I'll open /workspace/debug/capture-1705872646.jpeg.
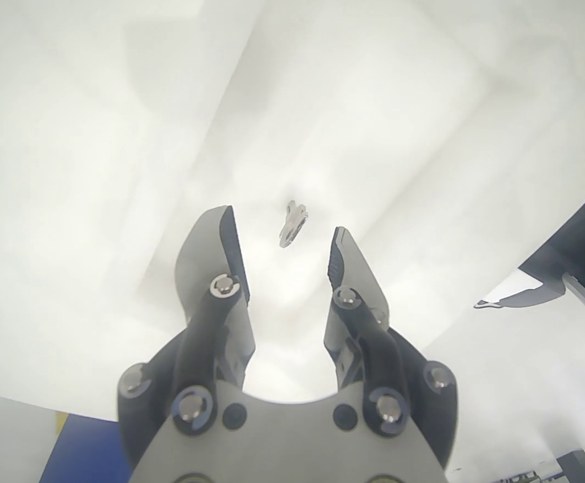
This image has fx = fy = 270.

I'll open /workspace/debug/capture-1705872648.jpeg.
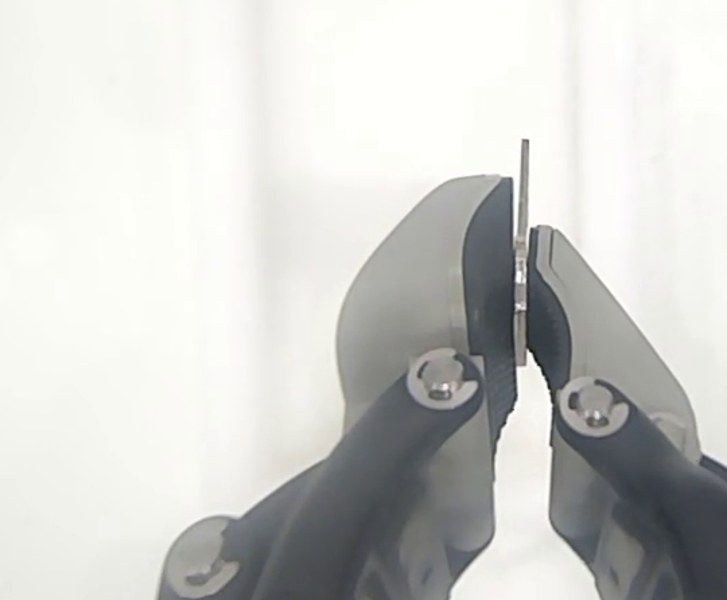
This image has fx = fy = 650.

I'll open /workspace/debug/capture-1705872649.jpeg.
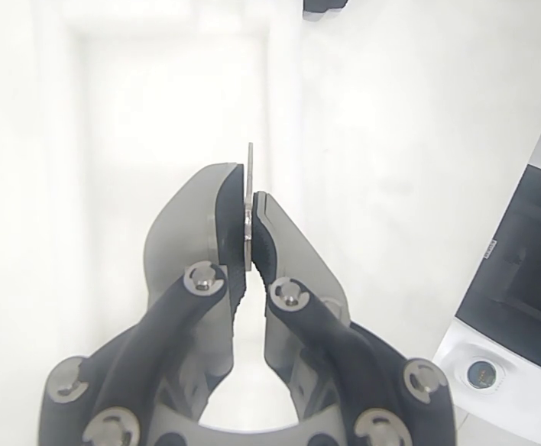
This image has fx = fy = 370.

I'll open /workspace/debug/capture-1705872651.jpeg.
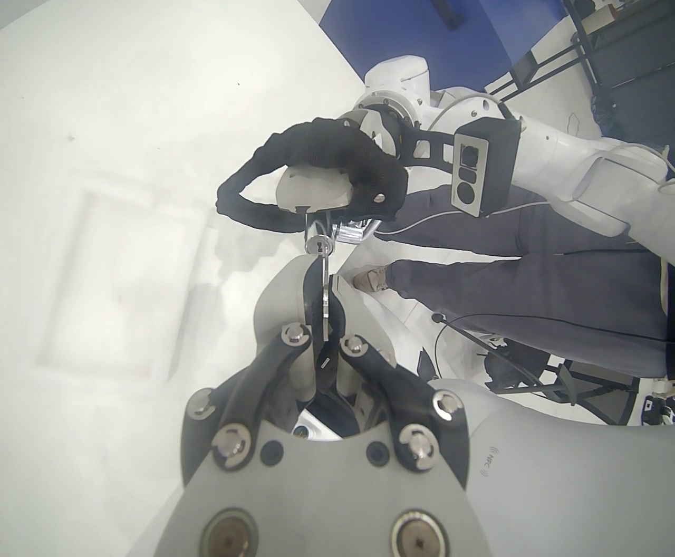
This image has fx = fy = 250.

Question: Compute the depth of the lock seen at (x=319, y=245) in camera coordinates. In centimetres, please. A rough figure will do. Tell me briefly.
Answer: It's roughly 16 centimeters from the lens.

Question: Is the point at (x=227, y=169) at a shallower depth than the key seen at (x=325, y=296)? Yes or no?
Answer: no

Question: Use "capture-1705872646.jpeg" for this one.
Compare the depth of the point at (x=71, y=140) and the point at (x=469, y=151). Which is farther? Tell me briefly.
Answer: The point at (x=469, y=151) is the farther one.

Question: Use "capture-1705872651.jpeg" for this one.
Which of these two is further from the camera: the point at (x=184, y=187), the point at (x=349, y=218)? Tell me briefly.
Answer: The point at (x=184, y=187) sits farther back.

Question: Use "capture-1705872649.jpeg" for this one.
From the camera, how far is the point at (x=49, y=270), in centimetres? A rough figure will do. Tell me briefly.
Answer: It's about 26 centimeters away.

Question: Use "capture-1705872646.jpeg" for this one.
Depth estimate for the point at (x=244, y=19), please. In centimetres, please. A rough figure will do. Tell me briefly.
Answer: The depth is 12 centimeters.

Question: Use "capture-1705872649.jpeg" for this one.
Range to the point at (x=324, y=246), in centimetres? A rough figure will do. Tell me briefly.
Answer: Estimated at 29 centimeters.

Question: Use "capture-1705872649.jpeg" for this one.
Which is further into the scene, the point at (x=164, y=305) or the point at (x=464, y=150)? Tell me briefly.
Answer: The point at (x=464, y=150) is further.

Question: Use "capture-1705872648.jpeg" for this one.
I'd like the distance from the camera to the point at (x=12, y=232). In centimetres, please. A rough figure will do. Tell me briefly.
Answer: Estimated at 30 centimeters.

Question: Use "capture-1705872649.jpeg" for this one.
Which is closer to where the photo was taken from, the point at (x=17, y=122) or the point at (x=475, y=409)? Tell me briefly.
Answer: Looks like the point at (x=17, y=122).

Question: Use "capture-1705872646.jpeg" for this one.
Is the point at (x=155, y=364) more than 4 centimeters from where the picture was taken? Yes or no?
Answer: yes

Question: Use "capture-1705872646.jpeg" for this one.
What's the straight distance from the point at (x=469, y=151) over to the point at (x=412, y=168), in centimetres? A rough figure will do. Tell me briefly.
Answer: approx 4 centimeters

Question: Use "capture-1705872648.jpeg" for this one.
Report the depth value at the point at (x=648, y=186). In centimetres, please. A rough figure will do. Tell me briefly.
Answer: 25 centimeters or so.

